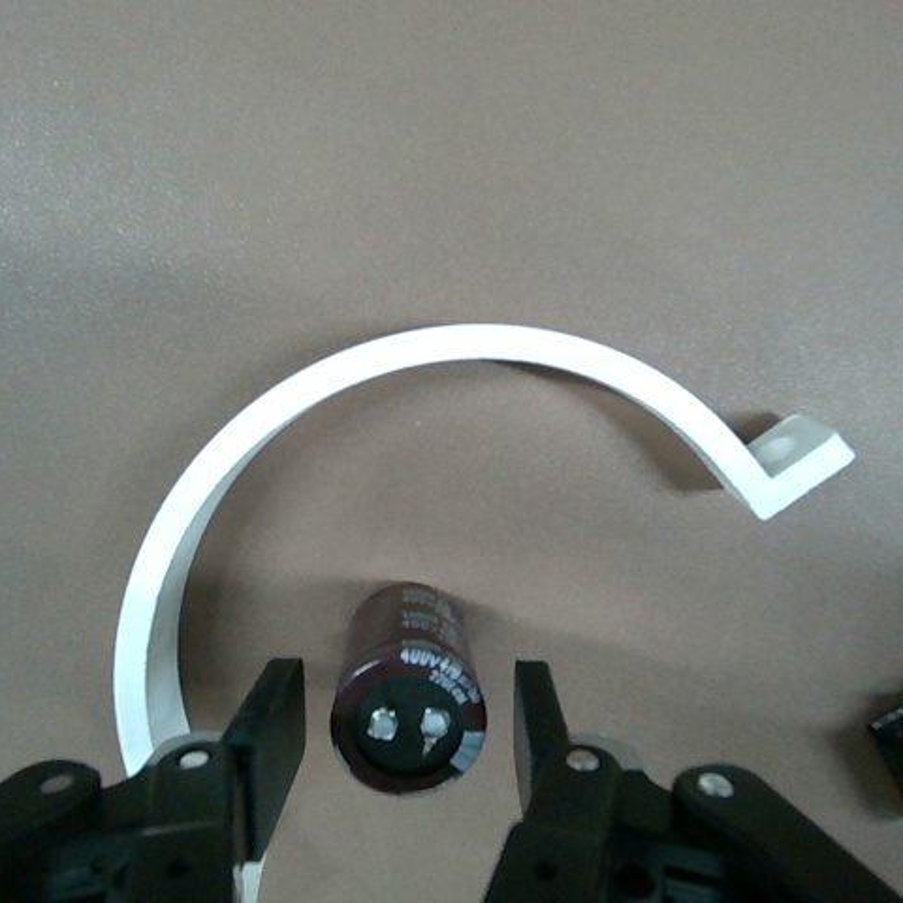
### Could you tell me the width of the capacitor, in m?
0.027 m.

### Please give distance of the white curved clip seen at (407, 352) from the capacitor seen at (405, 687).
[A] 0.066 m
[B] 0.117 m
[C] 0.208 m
A

